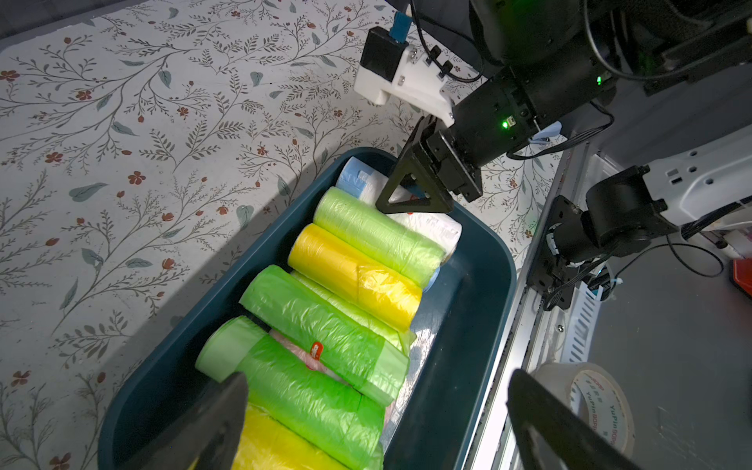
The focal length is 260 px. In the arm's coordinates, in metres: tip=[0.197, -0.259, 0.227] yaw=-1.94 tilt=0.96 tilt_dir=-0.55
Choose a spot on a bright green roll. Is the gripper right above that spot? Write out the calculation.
Bright green roll: at (322, 389)
Where the gripper would land: (333, 379)
Error right in the image ~ -0.008 m
Error up in the image ~ -0.006 m
Image right, in the arm's axes = (cos(yaw), sin(yaw)) = (cos(-1.94), sin(-1.94)) = (-0.361, -0.933)
Image up, in the arm's axes = (-sin(yaw), cos(yaw)) = (0.933, -0.361)
Move = error right * image right + error up * image up = -0.008 * (-0.361, -0.933) + (-0.006) * (0.933, -0.361) = (-0.003, 0.010) m
Goal = tip + move = (0.197, -0.259) + (-0.003, 0.010) = (0.194, -0.249) m
Distance to move = sqrt((-0.003)**2 + 0.010**2) = 0.010 m
Lined up (within 0.02 m)? 0.010 < 0.02, so yes
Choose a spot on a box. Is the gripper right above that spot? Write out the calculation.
Box: at (467, 325)
Where the gripper would land: (333, 379)
Error right in the image ~ 0.164 m
Error up in the image ~ 0.054 m
Image right, in the arm's axes = (cos(yaw), sin(yaw)) = (cos(-1.94), sin(-1.94)) = (-0.361, -0.933)
Image up, in the arm's axes = (-sin(yaw), cos(yaw)) = (0.933, -0.361)
Move = error right * image right + error up * image up = 0.164 * (-0.361, -0.933) + 0.054 * (0.933, -0.361) = (-0.009, -0.173) m
Goal = tip + move = (0.197, -0.259) + (-0.009, -0.173) = (0.188, -0.432) m
Distance to move = sqrt((-0.009)**2 + (-0.173)**2) = 0.173 m
Lined up (within 0.02 m)? 0.173 >= 0.02, so no
